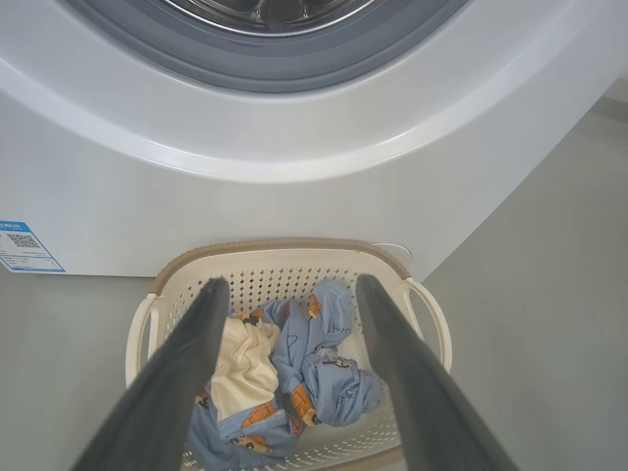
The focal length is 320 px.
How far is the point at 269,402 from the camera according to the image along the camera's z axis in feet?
1.01

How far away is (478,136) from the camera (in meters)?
0.28

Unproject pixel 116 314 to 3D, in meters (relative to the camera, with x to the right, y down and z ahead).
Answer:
(-0.252, 0.102, 0.409)

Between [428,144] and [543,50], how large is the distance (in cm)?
10.1

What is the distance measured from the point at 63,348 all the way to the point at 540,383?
2.134 feet

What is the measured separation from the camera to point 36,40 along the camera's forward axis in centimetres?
19.0

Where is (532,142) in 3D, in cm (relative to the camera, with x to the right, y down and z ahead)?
(19.7, -8.3, 29.7)

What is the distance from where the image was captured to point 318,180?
1.031ft

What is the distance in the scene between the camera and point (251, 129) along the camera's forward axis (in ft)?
0.90

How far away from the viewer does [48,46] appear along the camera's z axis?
195 mm

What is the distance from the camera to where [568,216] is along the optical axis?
76.7cm

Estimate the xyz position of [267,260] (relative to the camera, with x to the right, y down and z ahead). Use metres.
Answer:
(-0.055, 0.031, 0.391)

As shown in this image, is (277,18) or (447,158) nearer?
(277,18)

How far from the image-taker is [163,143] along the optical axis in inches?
10.56

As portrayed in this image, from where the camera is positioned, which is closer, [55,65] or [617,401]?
[55,65]

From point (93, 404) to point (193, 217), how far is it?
23.6 cm

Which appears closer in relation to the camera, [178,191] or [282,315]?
[178,191]

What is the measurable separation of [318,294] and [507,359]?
32.1 centimetres

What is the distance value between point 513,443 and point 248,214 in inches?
17.70

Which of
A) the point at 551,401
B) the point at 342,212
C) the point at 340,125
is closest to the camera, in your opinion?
the point at 340,125

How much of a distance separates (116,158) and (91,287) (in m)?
0.25

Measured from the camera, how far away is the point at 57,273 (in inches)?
15.58

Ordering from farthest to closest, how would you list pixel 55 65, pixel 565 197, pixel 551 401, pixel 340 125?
1. pixel 565 197
2. pixel 551 401
3. pixel 340 125
4. pixel 55 65
